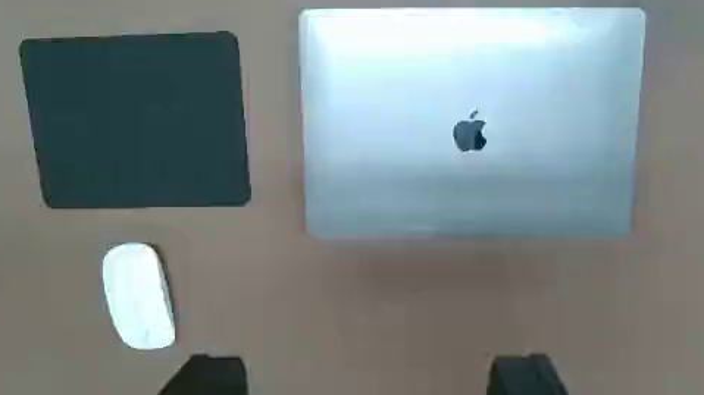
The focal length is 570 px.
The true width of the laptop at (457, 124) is 0.21 m.
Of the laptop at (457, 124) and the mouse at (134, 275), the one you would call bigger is the laptop.
